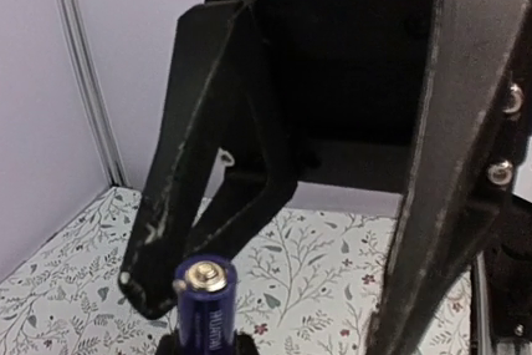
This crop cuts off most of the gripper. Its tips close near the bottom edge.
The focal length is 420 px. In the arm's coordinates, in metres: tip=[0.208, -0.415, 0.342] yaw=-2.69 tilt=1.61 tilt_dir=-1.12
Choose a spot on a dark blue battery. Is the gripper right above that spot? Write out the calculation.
Dark blue battery: pixel (205, 278)
Going straight down, the gripper lands at: (206, 350)
Gap right in the picture ~ 0.005 m
Gap up in the picture ~ -0.011 m, ignoring height (the point only appears above the landing spot because of the viewpoint)
Picture right, in the arm's axes = (cos(yaw), sin(yaw)) = (cos(-2.69), sin(-2.69)) = (-0.900, -0.436)
Picture up, in the arm's axes = (-sin(yaw), cos(yaw)) = (0.436, -0.900)
Move = gap right * picture right + gap up * picture up = 0.005 * (-0.900, -0.436) + (-0.011) * (0.436, -0.900) = (-0.009, 0.008) m
New position = tip + move = (0.208, -0.415) + (-0.009, 0.008) = (0.199, -0.407) m
Length of the move = sqrt((-0.009)**2 + 0.008**2) = 0.012 m
Lined up (within 0.02 m)? 0.012 < 0.02, so yes
